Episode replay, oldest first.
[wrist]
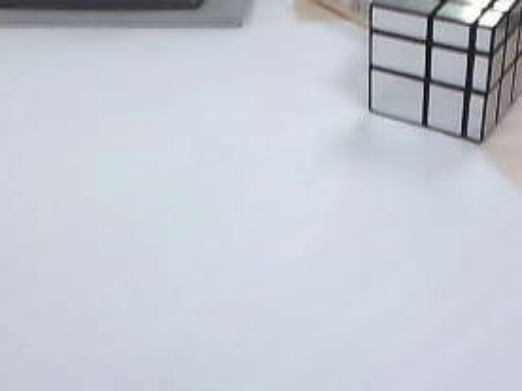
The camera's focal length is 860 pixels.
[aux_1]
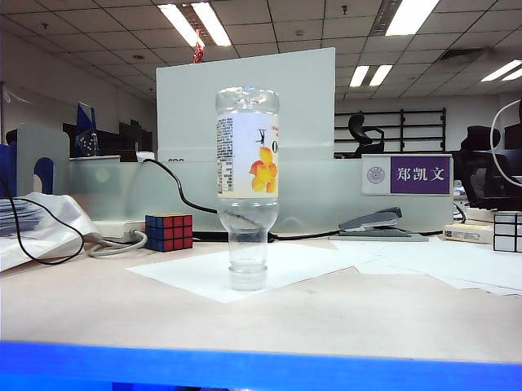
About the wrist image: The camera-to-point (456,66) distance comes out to 14 inches.
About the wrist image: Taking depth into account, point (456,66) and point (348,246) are 4 inches apart.
